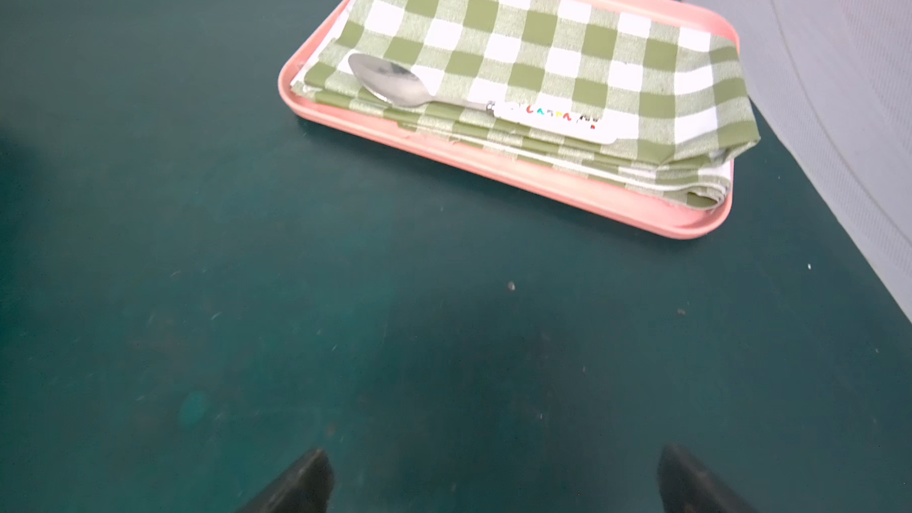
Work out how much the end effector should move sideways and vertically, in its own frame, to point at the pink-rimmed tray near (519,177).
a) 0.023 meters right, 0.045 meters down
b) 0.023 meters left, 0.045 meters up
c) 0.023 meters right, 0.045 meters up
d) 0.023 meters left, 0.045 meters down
c)
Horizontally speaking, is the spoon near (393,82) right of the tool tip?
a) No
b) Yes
a)
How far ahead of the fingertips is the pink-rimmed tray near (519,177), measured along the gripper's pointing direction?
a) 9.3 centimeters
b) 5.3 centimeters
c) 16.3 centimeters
c)
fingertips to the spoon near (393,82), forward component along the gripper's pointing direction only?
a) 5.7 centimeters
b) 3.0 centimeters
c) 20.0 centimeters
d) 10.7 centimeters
c)
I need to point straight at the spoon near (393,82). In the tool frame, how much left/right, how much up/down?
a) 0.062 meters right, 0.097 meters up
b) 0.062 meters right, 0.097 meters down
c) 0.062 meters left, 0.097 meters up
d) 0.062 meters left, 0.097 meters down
c)
